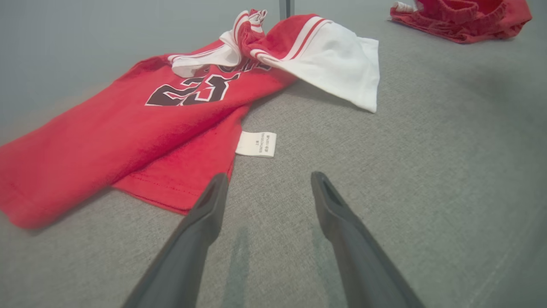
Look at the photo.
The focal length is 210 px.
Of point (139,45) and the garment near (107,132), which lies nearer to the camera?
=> garment near (107,132)
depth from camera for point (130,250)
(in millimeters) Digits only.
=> 127
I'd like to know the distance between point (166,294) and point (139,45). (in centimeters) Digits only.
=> 68.3
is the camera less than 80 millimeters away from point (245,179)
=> no
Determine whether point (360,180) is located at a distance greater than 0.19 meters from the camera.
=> no
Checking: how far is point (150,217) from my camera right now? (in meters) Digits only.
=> 0.139
